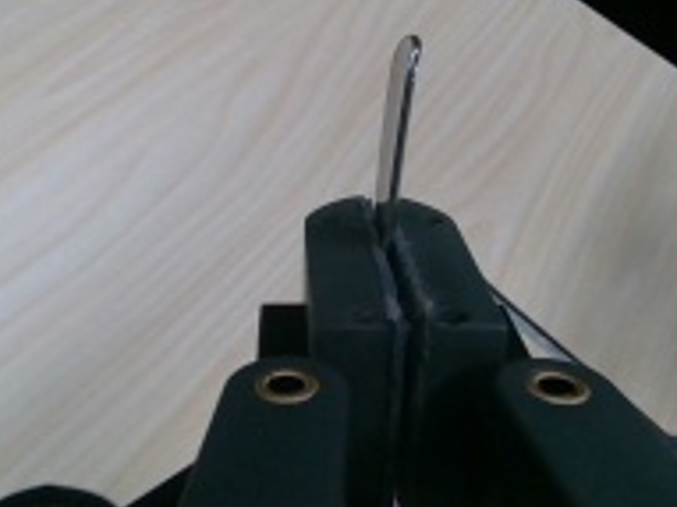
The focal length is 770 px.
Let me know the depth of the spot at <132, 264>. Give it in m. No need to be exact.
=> Around 0.30 m.
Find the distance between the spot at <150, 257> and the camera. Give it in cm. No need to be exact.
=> Roughly 30 cm.
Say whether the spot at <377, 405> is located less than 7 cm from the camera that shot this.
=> no
